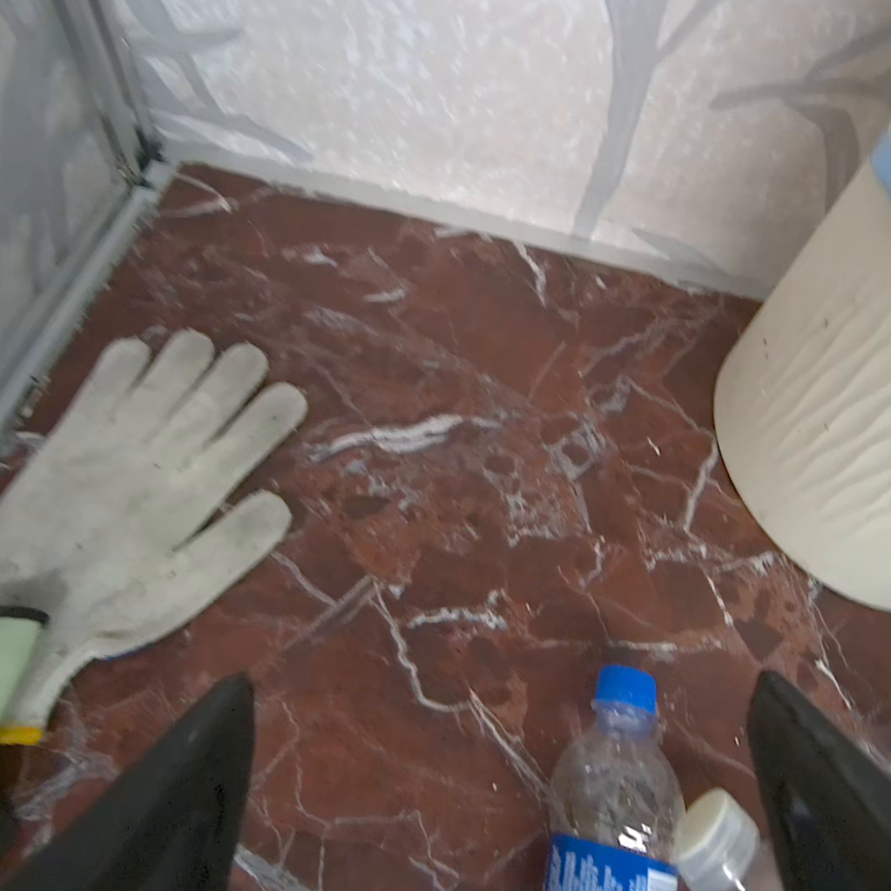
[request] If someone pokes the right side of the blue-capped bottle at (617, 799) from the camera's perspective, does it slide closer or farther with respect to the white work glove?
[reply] closer
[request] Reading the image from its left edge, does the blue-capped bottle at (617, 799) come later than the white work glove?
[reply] yes
